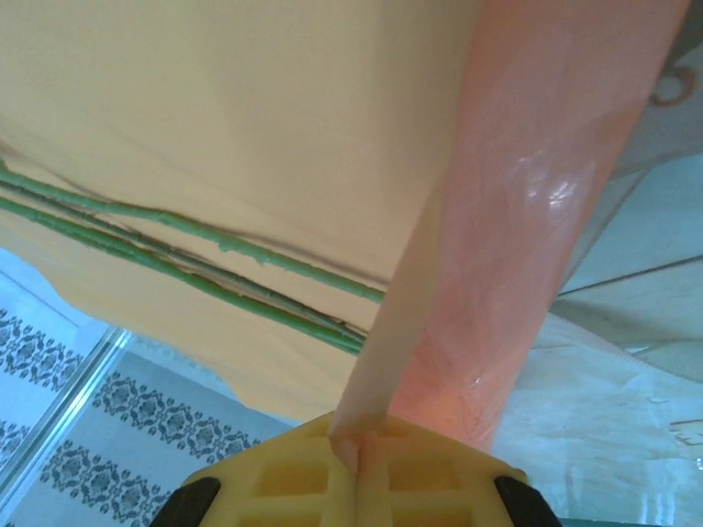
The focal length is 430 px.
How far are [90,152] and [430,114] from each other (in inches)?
5.57

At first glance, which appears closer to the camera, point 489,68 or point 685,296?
point 489,68

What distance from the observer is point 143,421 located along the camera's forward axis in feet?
2.557

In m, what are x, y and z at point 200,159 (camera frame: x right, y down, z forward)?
(-0.049, -0.035, 0.141)

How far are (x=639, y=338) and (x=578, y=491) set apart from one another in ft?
0.793

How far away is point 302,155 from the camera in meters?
0.118

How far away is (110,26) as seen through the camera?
107 mm

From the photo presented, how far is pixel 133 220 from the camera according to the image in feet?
0.681

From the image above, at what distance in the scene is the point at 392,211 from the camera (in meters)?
0.123

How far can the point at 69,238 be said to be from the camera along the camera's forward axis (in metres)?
0.284

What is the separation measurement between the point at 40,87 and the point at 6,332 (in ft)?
2.012

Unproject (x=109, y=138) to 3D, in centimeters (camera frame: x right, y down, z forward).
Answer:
(-8.7, -4.6, 15.3)

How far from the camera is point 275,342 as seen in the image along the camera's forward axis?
0.967 feet

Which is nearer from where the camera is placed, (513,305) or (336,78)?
(336,78)

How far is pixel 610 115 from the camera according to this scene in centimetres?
7.6

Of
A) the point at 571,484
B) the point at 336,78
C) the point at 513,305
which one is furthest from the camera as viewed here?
the point at 571,484

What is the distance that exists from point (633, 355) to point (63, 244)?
0.339 m

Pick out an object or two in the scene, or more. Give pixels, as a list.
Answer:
- clear film [593,412]
